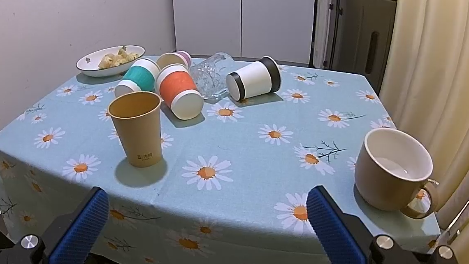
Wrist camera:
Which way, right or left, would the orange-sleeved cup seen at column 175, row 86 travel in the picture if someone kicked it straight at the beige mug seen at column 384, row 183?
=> right
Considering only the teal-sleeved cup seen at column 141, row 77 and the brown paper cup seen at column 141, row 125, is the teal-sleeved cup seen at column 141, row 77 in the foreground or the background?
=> the background
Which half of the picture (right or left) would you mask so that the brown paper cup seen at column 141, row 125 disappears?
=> left
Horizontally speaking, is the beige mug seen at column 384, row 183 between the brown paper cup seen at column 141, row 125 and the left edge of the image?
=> no
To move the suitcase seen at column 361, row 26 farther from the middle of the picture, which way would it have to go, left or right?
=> right
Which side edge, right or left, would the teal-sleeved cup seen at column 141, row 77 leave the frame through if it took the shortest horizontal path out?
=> left
